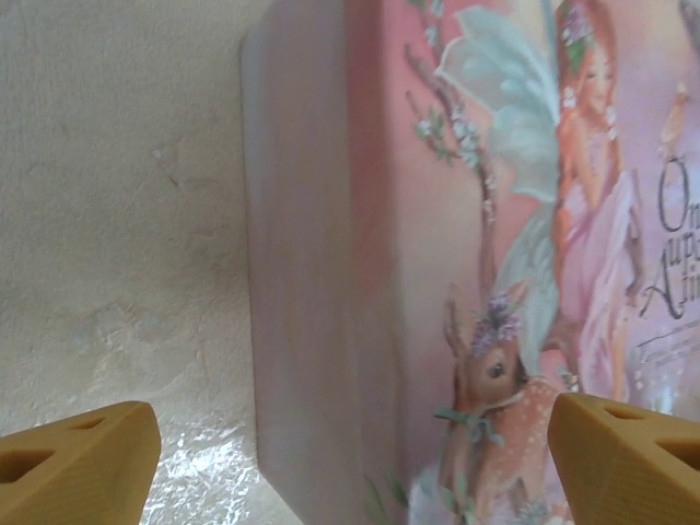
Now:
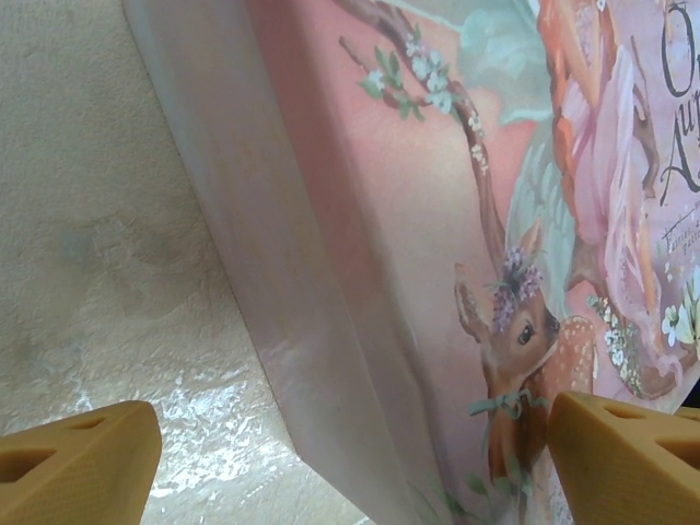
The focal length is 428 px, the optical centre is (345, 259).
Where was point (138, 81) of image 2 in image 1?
[129, 177]
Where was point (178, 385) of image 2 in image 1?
[180, 447]
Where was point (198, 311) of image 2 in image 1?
[195, 378]
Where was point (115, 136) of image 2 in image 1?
[111, 230]
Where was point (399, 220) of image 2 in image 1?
moved
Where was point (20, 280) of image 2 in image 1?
[33, 371]
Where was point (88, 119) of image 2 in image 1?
[85, 219]
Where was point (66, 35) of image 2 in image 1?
[62, 146]
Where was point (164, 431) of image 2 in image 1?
[169, 489]
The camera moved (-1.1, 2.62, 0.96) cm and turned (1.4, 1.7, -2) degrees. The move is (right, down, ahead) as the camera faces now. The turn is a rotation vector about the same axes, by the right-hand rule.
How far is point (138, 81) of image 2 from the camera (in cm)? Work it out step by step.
Match in image 1: (129, 177)
Lens distortion: small
Without the rotation = (129, 177) rotated by (-1.4, -1.7, 2) degrees = (117, 179)
Shift in y = 179 - 81 = 98 px
Pixels from centre = 179 - 259 = -80 px
Depth = (focal length * move down - pixels from centre * move ahead) / shift = (428 * 2.62 - (-80) * 0.96) / 98 = (1121.36 - (-76.8)) / 98 = 1198.16 / 98 = 12.2 cm
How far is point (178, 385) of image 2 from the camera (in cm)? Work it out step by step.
Match in image 1: (180, 447)
Lens distortion: small
Without the rotation = (180, 447) rotated by (-1.4, -1.7, 2) degrees = (156, 456)
Shift in y = 456 - 385 = 71 px
Pixels from centre = 456 - 259 = 197 px
Depth = (focal length * move down - pixels from centre * move ahead) / shift = (428 * 2.62 - 197 * 0.96) / 71 = (1121.36 - 189.12) / 71 = 932.24 / 71 = 13.1 cm
